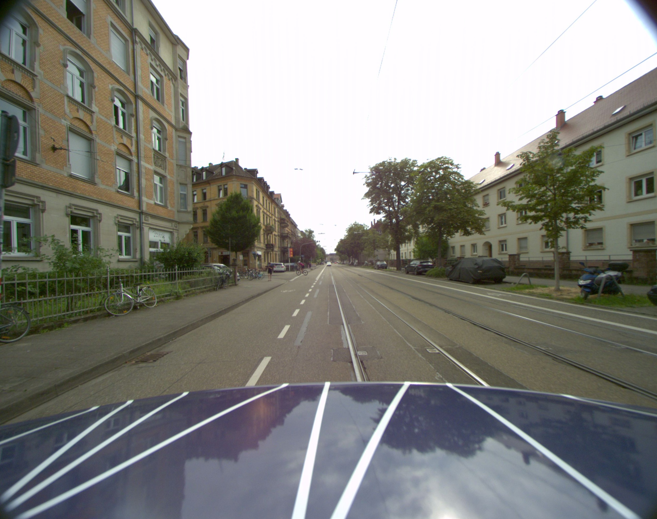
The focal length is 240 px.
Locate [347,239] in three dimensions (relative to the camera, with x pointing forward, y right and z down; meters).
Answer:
(75.40, 6.13, -6.35)

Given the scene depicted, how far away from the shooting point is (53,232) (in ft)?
34.6

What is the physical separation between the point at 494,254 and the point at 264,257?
118 feet

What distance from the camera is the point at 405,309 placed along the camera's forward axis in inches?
306

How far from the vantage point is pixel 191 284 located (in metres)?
11.3

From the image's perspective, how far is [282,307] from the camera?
9074mm

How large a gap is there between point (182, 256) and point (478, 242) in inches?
1315

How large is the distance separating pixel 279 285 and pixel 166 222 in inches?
382

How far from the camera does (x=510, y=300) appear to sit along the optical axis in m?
9.42

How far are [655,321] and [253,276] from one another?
2271 centimetres

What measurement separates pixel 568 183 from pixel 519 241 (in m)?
18.0

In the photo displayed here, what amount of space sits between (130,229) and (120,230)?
85 centimetres

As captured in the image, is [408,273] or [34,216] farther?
[408,273]

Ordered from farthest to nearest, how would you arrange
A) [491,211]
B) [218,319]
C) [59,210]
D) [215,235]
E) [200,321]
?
[491,211]
[215,235]
[59,210]
[218,319]
[200,321]

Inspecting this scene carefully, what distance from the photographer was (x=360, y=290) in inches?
521

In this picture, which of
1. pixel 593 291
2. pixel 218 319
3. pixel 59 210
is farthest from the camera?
pixel 59 210

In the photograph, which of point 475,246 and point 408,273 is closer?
point 408,273

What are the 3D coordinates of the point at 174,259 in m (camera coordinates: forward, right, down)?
(13.99, -9.10, 0.00)

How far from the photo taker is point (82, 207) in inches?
467

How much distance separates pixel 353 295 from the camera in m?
11.3

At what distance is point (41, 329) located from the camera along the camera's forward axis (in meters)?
5.47

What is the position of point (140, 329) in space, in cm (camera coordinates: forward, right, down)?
(598, -478, 178)

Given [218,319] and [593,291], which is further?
[593,291]
